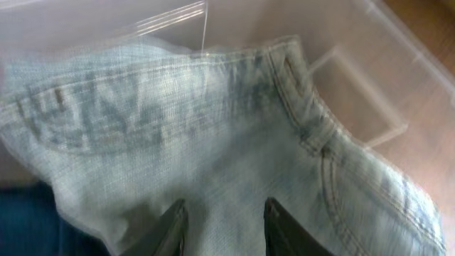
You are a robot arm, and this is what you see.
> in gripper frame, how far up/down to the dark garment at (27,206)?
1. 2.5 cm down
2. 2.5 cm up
1.
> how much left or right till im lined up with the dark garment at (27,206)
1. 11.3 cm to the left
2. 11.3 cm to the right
1.
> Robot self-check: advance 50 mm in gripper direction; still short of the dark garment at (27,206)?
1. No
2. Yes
1.
